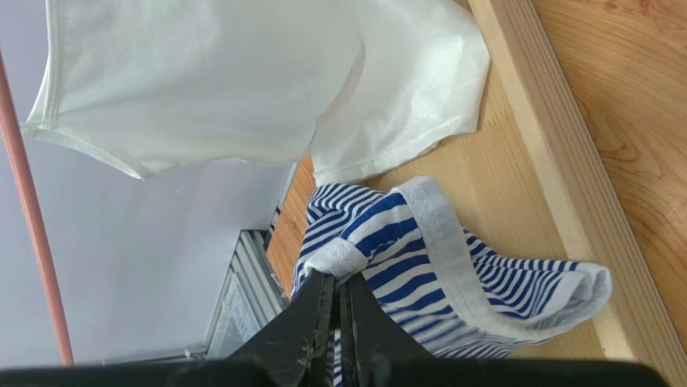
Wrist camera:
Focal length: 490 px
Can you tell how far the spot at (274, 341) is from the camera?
8.3 centimeters
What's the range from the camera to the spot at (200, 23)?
33.2 centimeters
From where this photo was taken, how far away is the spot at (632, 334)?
24.5 centimeters
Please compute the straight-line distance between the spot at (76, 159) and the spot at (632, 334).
58.7 centimeters
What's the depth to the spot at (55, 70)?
31.9 centimeters
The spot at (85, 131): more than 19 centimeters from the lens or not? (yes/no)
yes
